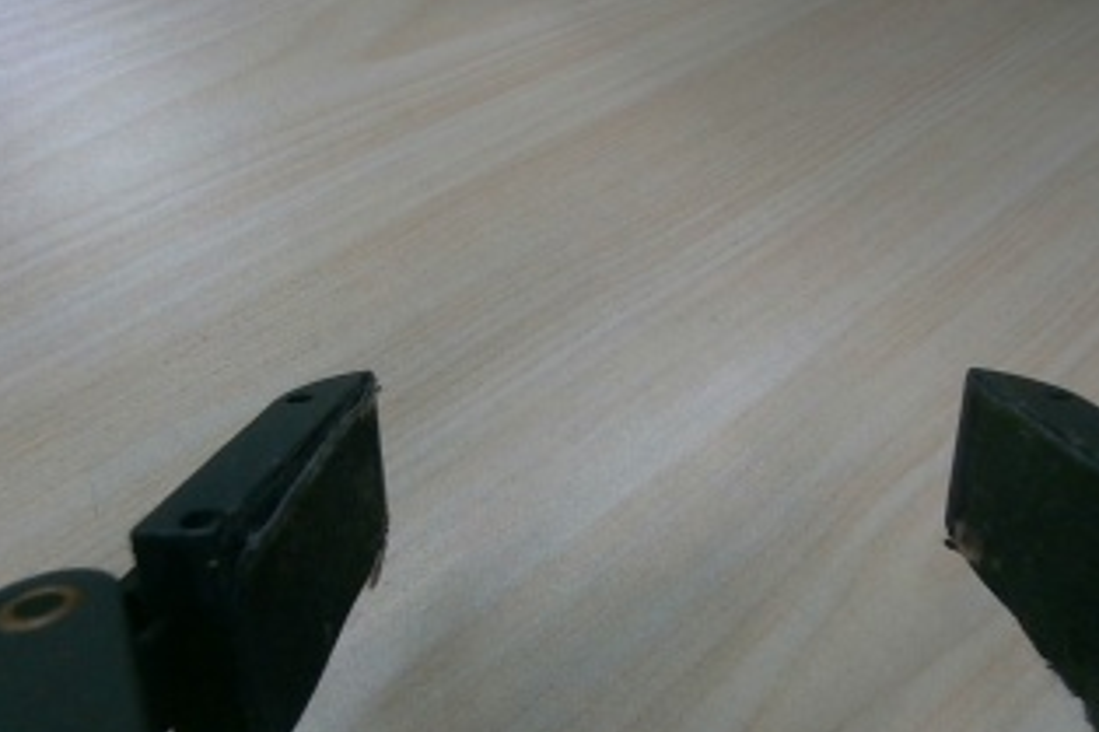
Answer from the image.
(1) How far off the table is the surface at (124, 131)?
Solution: Relative to the table, the height of the surface at (124, 131) is 0.0 centimetres.
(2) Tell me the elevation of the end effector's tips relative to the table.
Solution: The tool tip's height over the table is 2.8 centimetres.
